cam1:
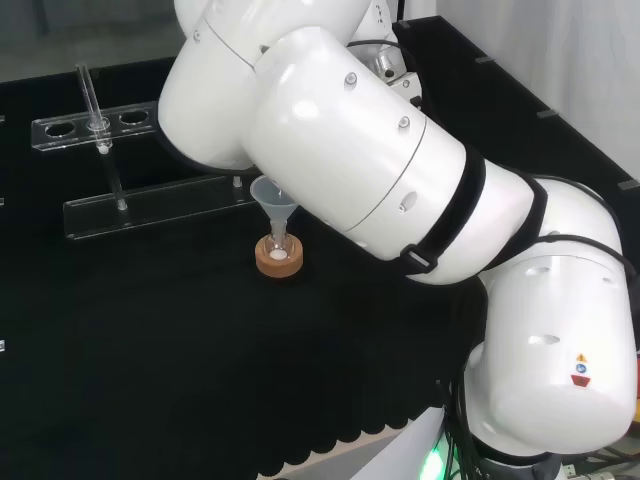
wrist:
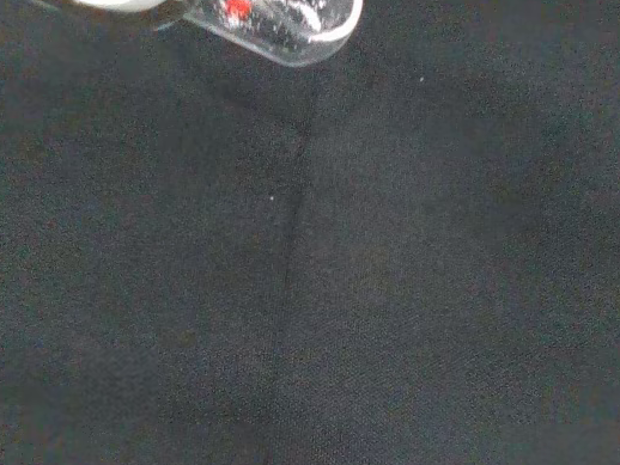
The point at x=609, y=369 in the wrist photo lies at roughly 19.9 cm from the camera.
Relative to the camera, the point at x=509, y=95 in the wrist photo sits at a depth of 22.7 cm.
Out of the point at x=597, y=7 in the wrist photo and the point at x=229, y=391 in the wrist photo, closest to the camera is the point at x=229, y=391 in the wrist photo.
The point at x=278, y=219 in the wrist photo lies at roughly 19.6 cm from the camera.
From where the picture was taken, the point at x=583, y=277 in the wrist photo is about 20.8 cm away.
